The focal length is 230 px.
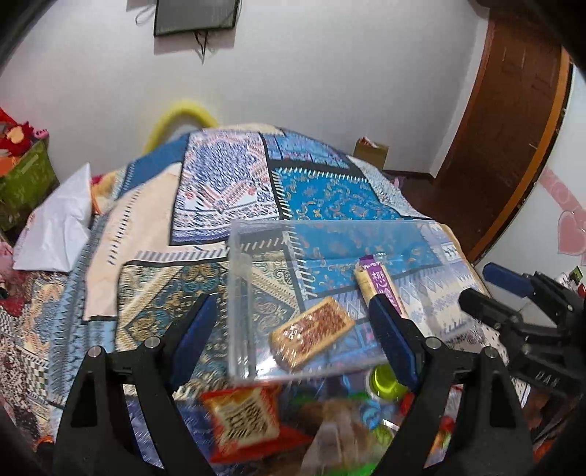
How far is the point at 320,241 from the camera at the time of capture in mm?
319

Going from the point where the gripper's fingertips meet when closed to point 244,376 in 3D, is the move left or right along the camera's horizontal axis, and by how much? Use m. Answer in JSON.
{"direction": "left", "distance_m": 0.036}

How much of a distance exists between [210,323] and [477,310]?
0.540ft

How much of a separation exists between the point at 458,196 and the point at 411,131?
2.382 ft

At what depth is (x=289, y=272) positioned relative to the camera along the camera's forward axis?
0.28m

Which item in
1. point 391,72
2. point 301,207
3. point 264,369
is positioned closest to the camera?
point 264,369

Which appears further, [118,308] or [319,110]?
[319,110]

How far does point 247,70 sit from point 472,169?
183.8 cm

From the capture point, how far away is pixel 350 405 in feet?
0.48

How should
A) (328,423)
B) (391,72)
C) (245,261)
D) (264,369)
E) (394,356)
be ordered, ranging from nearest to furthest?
(394,356) → (328,423) → (264,369) → (245,261) → (391,72)

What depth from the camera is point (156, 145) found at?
1.02 meters

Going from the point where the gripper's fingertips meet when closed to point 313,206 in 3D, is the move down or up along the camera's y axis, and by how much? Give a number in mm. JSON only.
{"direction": "up", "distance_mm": 83}

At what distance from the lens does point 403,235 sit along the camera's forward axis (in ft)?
1.03

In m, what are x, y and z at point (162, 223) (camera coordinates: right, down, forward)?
(-0.197, -0.020, 0.300)

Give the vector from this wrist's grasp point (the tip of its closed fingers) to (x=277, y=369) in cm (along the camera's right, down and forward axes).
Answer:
(-1.6, 10.2, 7.3)

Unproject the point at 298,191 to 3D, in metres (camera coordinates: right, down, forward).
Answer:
(0.009, -0.079, 0.391)

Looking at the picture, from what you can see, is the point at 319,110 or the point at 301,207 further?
the point at 319,110

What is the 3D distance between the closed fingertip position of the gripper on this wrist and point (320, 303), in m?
0.08

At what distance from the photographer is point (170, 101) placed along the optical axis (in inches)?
35.29

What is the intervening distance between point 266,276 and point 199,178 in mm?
212

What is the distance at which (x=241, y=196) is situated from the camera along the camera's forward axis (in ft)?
1.18

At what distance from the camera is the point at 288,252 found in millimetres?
303

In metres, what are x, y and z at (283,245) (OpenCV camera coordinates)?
(-0.014, 0.012, 0.311)

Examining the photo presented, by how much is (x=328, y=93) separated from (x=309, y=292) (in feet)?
4.18

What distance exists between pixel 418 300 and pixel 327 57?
1.29 m

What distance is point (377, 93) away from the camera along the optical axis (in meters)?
1.19

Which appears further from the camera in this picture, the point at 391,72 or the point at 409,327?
the point at 391,72
